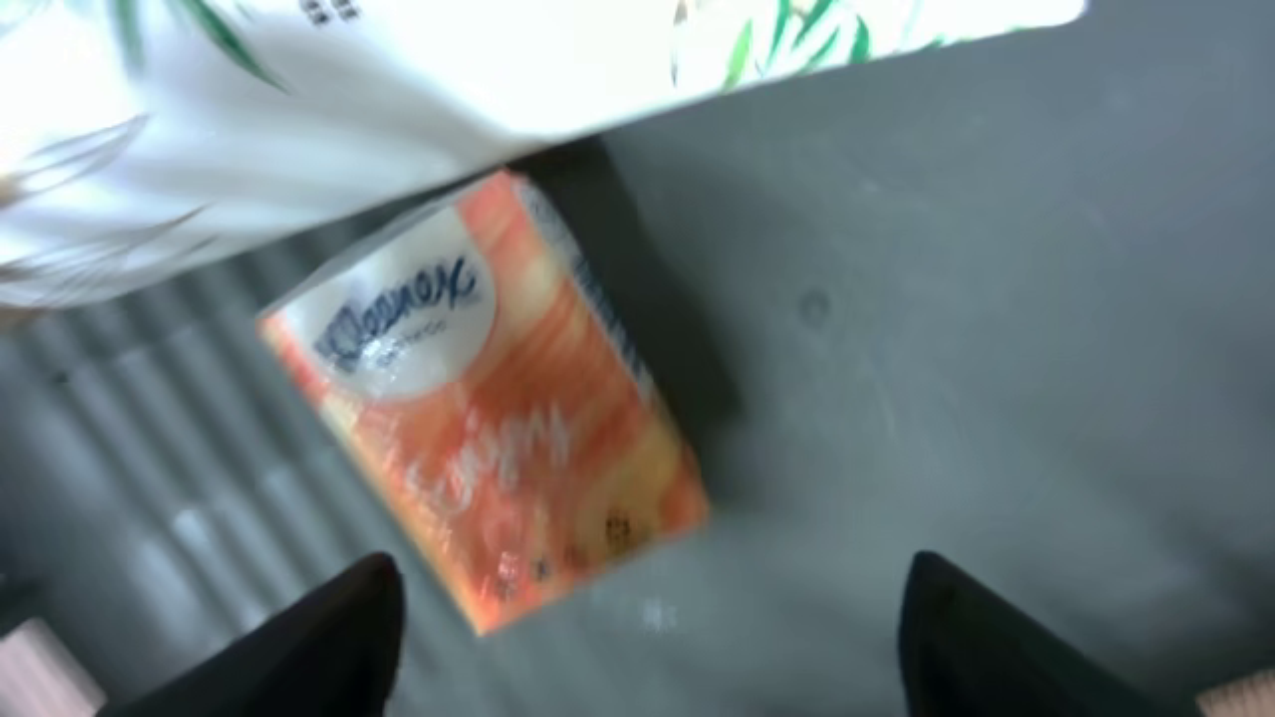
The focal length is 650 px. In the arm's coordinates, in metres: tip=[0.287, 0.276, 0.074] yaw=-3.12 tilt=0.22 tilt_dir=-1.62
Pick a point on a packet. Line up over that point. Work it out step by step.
Packet: at (453, 349)
Where the gripper would land: (633, 516)
Gap right in the image ~ -0.030 m
Gap up in the image ~ 0.032 m
Image right, in the arm's axes = (cos(yaw), sin(yaw)) = (cos(-3.12), sin(-3.12)) = (-1.000, -0.022)
Image up, in the arm's axes = (-sin(yaw), cos(yaw)) = (0.022, -1.000)
Move = gap right * image right + gap up * image up = -0.030 * (-1.000, -0.022) + 0.032 * (0.022, -1.000) = (0.031, -0.031) m
Target = tip + move = (0.287, 0.276) + (0.031, -0.031) = (0.318, 0.245) m
Length of the move = sqrt(0.031**2 + (-0.031)**2) = 0.044 m
Lined up before the move (within 0.02 m)? 0.044 >= 0.02, so no
